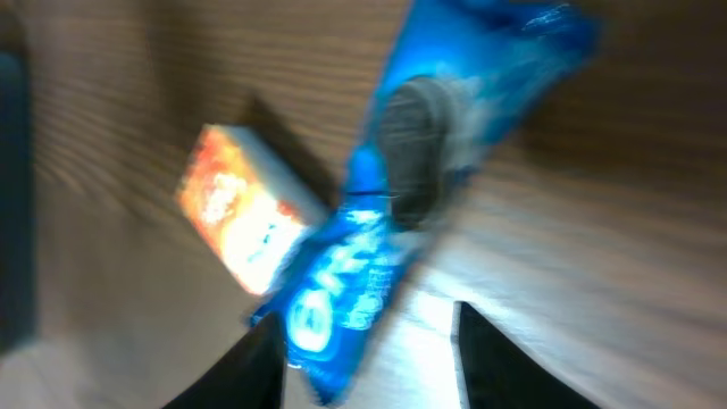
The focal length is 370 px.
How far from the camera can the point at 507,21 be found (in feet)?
0.362

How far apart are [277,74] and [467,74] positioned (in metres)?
0.110

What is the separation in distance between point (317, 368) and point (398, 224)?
75 millimetres

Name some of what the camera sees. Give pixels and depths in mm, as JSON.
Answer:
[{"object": "Oreo pack", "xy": [342, 285], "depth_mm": 141}]

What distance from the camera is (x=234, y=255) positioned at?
17.6cm

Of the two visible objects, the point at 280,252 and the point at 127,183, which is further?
the point at 127,183

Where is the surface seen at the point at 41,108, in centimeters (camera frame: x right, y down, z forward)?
(-29.0, -8.6, 33.2)

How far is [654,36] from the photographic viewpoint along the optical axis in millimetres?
111

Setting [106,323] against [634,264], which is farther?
[106,323]

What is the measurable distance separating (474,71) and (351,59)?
0.070 metres

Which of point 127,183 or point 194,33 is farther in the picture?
point 127,183

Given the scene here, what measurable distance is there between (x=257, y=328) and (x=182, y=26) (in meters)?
0.212

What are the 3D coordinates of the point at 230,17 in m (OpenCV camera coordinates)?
(-0.071, -0.101, 0.200)

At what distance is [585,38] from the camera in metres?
0.113

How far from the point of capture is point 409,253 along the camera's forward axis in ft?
0.425

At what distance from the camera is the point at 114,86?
267mm

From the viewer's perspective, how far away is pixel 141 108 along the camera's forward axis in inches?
9.95

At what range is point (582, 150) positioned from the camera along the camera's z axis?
0.124 meters
